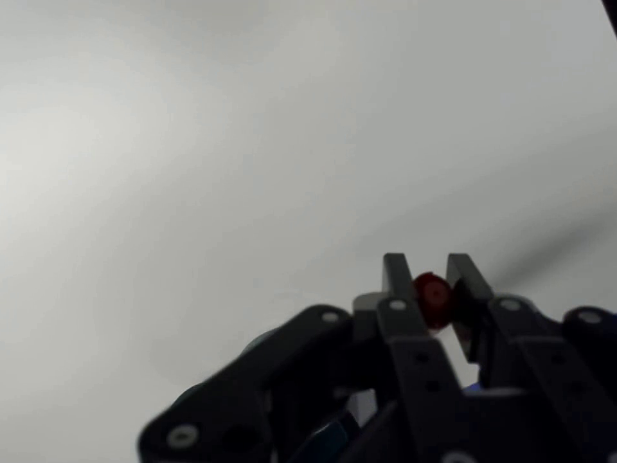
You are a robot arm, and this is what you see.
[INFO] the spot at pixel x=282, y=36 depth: 321 mm.
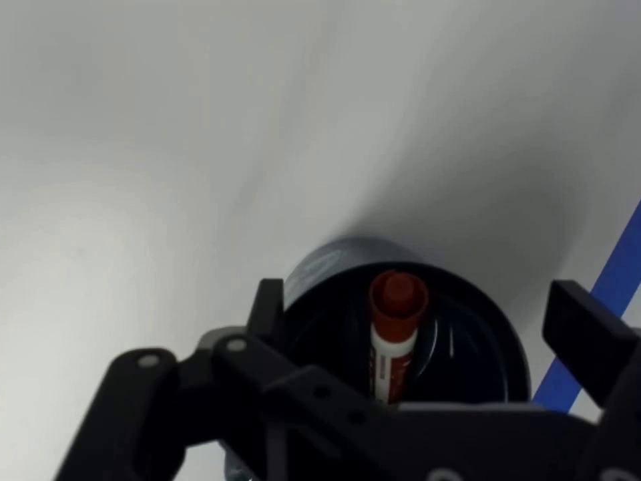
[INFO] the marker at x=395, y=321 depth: 161 mm.
